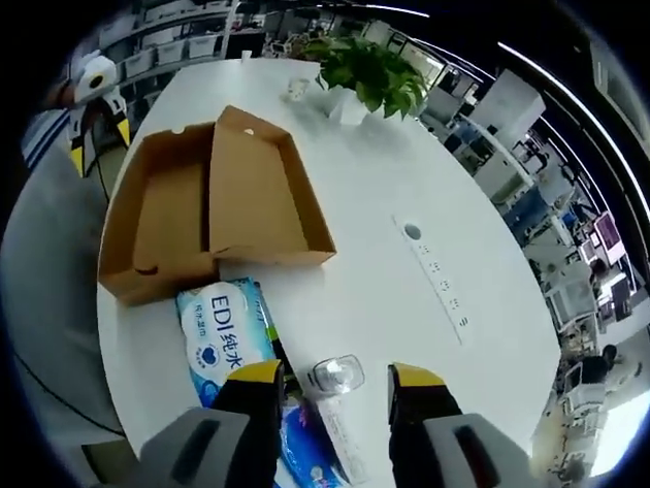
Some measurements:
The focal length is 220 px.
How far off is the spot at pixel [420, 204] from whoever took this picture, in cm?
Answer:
49.3cm from the camera.
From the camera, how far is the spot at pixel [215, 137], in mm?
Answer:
The camera is 293mm from the spot at pixel [215, 137].
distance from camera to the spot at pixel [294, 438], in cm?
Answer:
Maybe 14.4cm.
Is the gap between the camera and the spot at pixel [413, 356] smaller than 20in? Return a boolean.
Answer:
True
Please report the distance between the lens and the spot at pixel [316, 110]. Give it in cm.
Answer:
63.4cm.
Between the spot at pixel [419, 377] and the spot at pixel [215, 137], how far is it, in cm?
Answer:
Roughly 39.0cm in a straight line.
